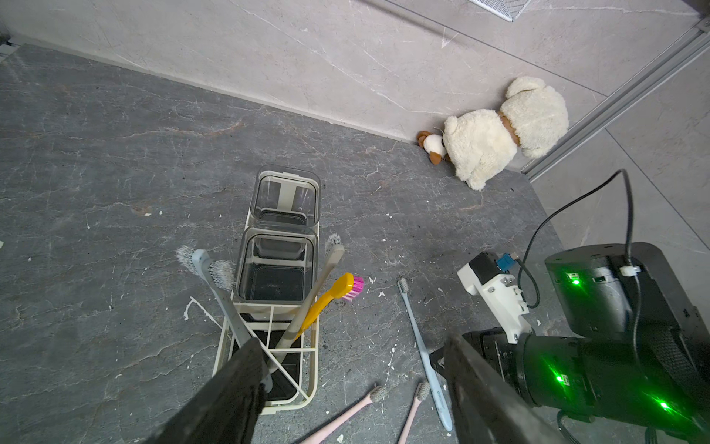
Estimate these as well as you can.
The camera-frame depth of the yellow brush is 6.9 in.
